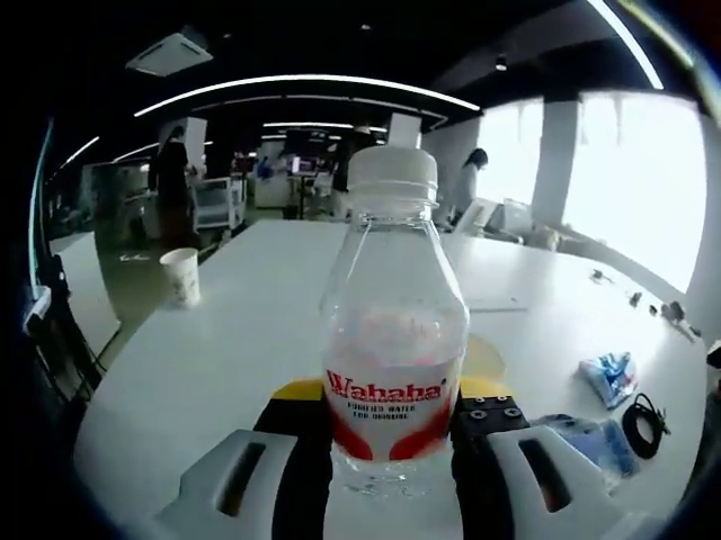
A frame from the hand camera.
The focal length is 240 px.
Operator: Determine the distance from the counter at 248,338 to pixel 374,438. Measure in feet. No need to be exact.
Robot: 1
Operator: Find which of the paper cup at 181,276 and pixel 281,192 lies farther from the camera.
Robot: pixel 281,192
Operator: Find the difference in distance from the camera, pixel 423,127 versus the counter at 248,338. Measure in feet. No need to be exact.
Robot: 16
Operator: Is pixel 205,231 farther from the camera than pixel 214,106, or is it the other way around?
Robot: pixel 214,106
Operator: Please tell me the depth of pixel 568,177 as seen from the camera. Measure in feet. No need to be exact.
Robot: 7
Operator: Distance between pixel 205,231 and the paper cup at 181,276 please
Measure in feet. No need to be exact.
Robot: 8
